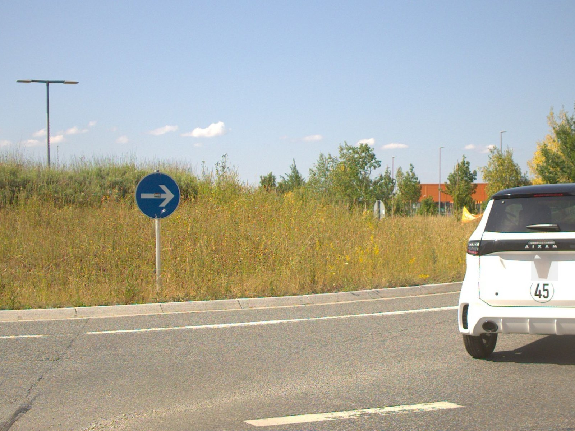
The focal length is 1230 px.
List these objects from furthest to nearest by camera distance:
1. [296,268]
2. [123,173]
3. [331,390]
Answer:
[123,173] > [296,268] > [331,390]

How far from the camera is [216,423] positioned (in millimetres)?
7765

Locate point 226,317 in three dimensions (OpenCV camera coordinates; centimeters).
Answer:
(-68, 114, 1381)

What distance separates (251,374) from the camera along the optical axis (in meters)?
9.81

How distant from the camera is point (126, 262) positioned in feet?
56.0

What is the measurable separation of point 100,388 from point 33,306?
5.44 m

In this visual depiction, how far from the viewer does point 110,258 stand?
57.0ft

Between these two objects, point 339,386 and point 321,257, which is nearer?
point 339,386

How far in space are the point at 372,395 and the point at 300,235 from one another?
11572 mm

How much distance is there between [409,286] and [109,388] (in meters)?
8.30

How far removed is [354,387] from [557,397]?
149 cm

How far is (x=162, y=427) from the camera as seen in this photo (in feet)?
25.2

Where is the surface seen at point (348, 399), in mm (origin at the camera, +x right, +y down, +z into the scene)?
(425, 1274, 8586)

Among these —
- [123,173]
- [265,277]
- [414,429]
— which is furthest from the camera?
[123,173]

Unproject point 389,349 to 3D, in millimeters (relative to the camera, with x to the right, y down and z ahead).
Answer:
(920, 1210, 11192)

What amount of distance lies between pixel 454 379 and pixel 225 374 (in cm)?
180

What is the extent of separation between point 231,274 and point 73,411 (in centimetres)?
930

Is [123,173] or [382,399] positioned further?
[123,173]

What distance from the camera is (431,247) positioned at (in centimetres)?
2192

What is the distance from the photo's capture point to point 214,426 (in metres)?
7.72

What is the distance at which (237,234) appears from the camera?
63.2 ft

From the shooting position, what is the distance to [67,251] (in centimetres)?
1756

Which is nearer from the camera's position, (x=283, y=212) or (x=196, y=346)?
(x=196, y=346)
